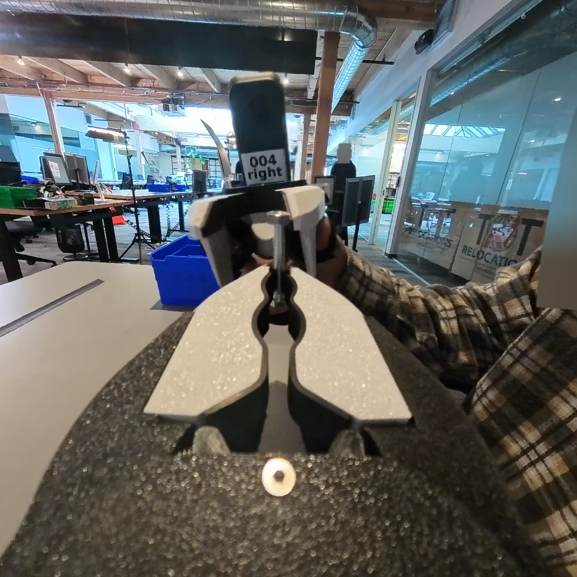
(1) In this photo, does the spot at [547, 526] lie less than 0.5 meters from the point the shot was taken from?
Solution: yes
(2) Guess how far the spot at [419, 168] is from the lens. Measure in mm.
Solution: approx. 3940 millimeters
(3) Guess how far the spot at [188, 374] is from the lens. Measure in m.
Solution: approx. 0.072 meters
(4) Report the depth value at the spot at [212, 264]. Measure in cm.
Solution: approx. 16.5 centimeters
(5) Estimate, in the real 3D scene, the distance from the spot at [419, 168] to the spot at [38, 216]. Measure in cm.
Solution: approx. 434.3 centimeters
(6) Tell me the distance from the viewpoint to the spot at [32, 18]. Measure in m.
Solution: approx. 3.440 meters
